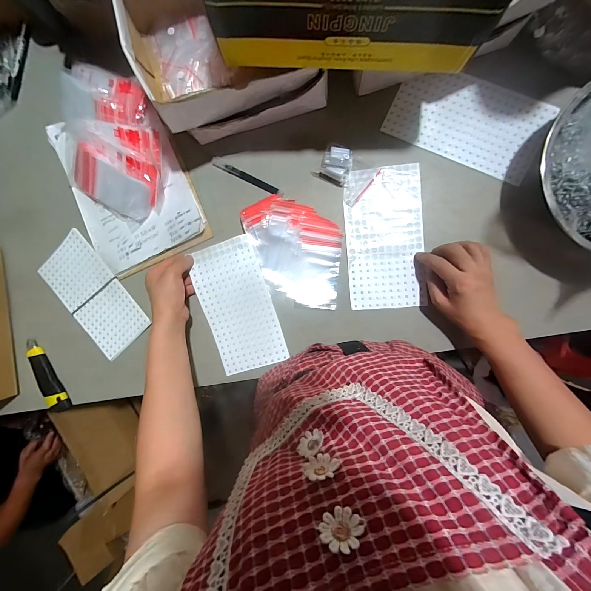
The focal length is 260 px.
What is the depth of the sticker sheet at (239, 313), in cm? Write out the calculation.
Endpoints: (215, 244), (258, 368)
True size ≈ 23.5 cm
Size in pixels = √((258 - 215)² + (368 - 244)²) = 131 px
Distance = focal length × true size / size in pixels = 260 × 23.5 / 131 = 46.6 cm
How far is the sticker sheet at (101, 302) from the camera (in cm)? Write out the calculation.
Endpoints: (55, 249), (131, 343)
True size ≈ 23.3 cm
Size in pixels = √((131 - 55)² + (343 - 249)²) = 121 px
Distance = focal length × true size / size in pixels = 260 × 23.3 / 121 = 50.1 cm
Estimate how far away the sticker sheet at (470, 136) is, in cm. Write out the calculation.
Endpoints: (398, 91), (541, 148)
True size ≈ 24.9 cm
Size in pixels = √((541 - 398)² + (148 - 91)²) = 154 px
Distance = focal length × true size / size in pixels = 260 × 24.9 / 154 = 42.0 cm
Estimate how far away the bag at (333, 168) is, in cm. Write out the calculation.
Endpoints: (342, 147), (331, 181)
True size ≈ 6.0 cm
Size in pixels = √((342 - 331)² + (181 - 147)²) = 36 px
Distance = focal length × true size / size in pixels = 260 × 6.0 / 36 = 43.3 cm
